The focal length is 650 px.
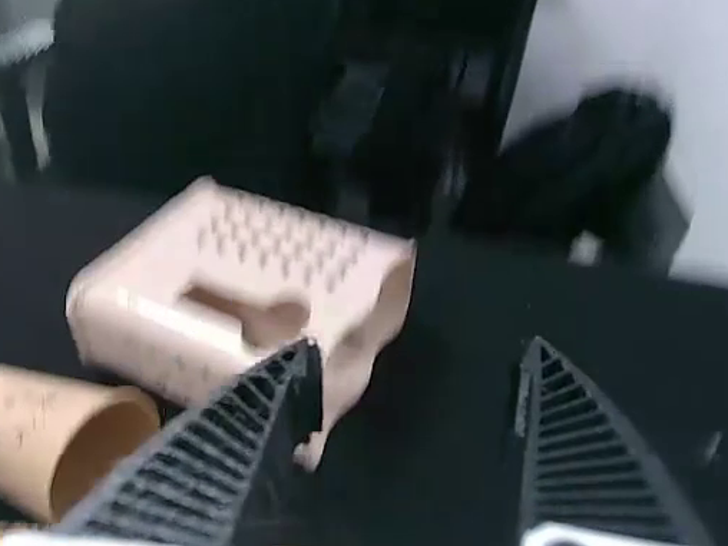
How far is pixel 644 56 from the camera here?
94.0cm

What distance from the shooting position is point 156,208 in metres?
0.533

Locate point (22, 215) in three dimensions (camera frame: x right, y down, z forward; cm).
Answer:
(-27.4, -4.6, 52.1)

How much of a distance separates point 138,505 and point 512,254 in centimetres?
43.6

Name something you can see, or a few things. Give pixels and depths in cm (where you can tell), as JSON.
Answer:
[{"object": "basket", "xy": [242, 307]}, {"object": "cup", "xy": [33, 433], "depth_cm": 30.8}]

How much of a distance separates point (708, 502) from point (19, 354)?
16.55 inches

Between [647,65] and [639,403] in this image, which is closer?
[639,403]

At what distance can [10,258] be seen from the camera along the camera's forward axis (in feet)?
1.599

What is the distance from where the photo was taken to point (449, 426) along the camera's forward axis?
389mm

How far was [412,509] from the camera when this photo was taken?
1.151ft

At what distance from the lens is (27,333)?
0.438m

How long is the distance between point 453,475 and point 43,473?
0.206 metres

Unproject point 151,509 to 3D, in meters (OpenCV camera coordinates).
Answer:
(-0.028, 0.030, 0.086)

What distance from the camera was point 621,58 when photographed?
974mm

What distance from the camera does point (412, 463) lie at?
1.215 feet

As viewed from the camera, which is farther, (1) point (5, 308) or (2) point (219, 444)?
(1) point (5, 308)

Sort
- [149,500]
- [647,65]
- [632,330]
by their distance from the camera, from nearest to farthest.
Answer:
[149,500] → [632,330] → [647,65]

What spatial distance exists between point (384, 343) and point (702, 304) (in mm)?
227
